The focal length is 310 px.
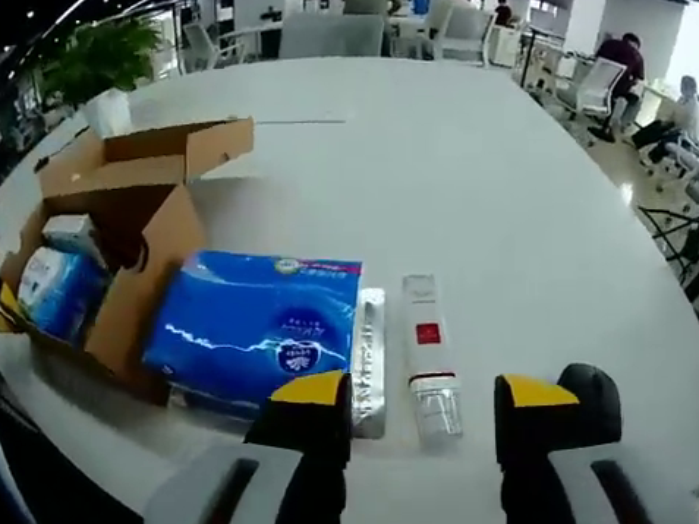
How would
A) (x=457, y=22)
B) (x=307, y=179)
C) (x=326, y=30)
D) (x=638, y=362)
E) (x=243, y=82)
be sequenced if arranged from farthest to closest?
(x=457, y=22), (x=326, y=30), (x=243, y=82), (x=307, y=179), (x=638, y=362)

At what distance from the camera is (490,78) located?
733 mm

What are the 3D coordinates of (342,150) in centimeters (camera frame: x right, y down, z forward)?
(-1.4, -15.8, 42.0)

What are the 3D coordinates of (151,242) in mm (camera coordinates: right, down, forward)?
(-145, -11, 191)

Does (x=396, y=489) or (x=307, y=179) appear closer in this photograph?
(x=396, y=489)

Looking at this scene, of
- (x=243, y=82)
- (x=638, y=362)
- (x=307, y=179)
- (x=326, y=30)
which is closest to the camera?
(x=638, y=362)

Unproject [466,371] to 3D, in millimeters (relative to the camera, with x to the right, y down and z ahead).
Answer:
(82, 81, 204)

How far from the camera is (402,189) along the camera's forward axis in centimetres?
35.0

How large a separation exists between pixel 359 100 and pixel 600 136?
10.499ft

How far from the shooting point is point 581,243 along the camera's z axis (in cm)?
27.7

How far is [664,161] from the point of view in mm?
1752

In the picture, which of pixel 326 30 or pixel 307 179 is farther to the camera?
pixel 326 30

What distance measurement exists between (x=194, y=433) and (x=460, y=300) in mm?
240

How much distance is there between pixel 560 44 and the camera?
2223 millimetres

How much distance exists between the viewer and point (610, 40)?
5.081ft

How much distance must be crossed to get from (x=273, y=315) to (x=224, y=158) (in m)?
0.20

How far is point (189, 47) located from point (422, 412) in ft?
9.97

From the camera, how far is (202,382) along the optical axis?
156 millimetres

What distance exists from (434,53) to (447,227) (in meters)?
2.28

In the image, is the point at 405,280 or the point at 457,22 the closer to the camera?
the point at 405,280

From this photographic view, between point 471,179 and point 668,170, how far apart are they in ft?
11.06

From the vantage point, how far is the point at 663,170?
179.2 cm

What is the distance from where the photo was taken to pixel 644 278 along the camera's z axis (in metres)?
0.23
